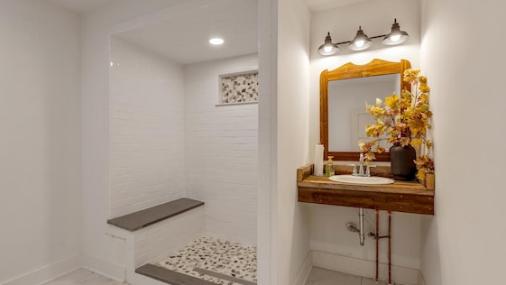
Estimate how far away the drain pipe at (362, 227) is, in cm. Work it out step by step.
Edges: (361, 208), (362, 245)
Physical size ≈ 33.9 cm
Size in pixels = √((362 - 361)² + (245 - 208)²) = 37 px
Focal length ≈ 260 px
Depth = focal length × physical size / size in pixels = 260 × 33.9 / 37 = 238.2 cm
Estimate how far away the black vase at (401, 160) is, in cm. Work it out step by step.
Edges: (402, 145), (402, 180)
Physical size ≈ 27.8 cm
Size in pixels = 180 - 145 = 35 px
Depth = focal length × physical size / size in pixels = 260 × 27.8 / 35 = 206.5 cm
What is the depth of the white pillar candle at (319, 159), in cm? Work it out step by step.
Edges: (319, 143), (318, 176)
Physical size ≈ 30.7 cm
Size in pixels = √((319 - 318)² + (176 - 143)²) = 33 px
Depth = focal length × physical size / size in pixels = 260 × 30.7 / 33 = 241.9 cm
